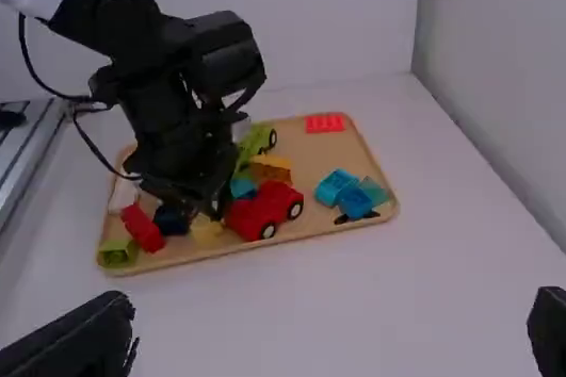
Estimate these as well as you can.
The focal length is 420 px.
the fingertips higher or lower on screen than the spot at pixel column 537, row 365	higher
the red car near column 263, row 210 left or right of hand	left
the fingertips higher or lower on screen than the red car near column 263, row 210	lower
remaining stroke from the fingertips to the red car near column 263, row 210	15 in
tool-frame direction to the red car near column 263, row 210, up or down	down
